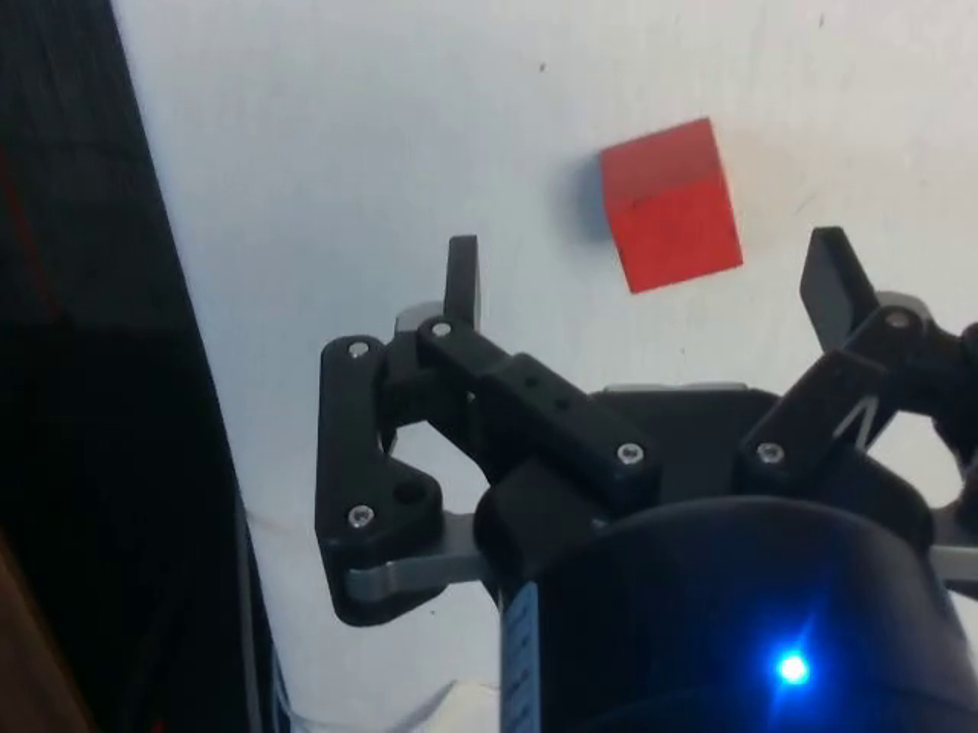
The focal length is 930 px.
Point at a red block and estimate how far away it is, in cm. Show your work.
Position in the image: (671, 205)
Edges: (649, 135), (688, 280)
Apparent span = √((688 - 649)² + (280 - 135)²) = 150 px
True span ≈ 6.6 cm
Depth = focal length · true span / apparent span = 930 · 6.6 / 150 = 40.9 cm
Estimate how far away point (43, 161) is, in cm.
136.8
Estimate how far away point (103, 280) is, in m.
1.492
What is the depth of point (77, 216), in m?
1.423
